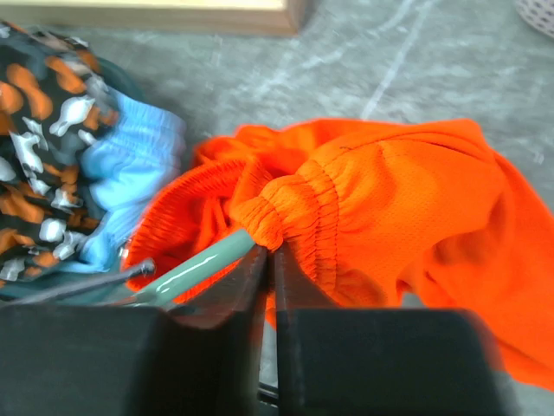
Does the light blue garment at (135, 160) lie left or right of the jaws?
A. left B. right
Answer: A. left
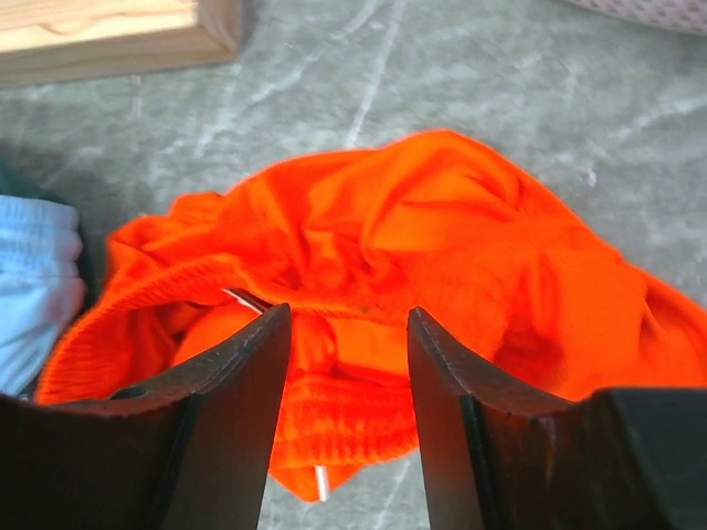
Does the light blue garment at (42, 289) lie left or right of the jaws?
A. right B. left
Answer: B. left
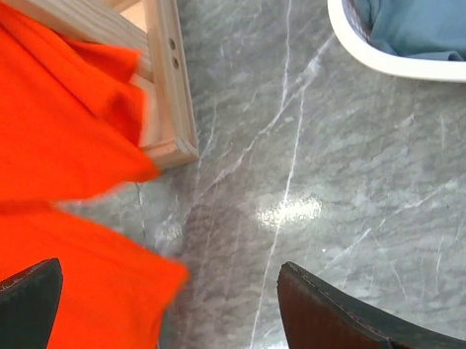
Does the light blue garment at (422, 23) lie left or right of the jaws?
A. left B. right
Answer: B. right
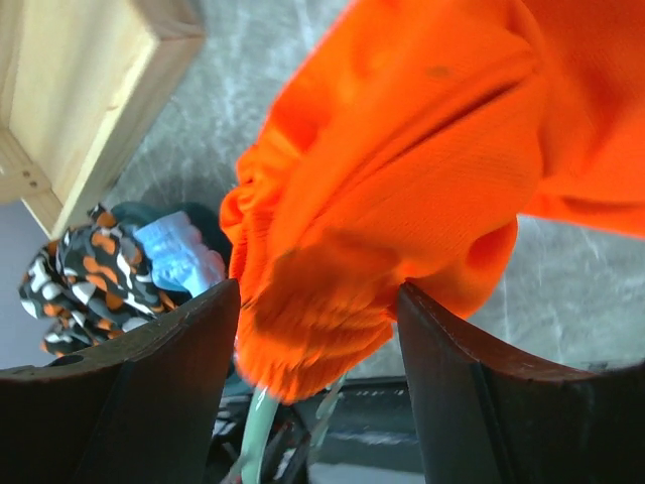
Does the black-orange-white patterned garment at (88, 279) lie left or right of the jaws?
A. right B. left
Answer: B. left
